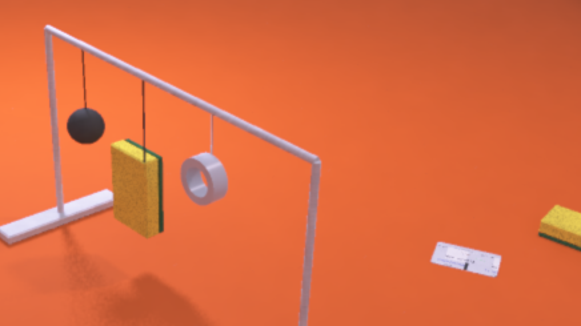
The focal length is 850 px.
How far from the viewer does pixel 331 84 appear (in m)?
1.615

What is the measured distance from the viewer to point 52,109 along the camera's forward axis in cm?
105.0

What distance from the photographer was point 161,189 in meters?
0.973

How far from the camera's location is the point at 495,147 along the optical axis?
1410 millimetres

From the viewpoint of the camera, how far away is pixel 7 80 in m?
1.525

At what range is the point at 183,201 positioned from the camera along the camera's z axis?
3.883 ft

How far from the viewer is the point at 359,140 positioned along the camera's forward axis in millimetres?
1399
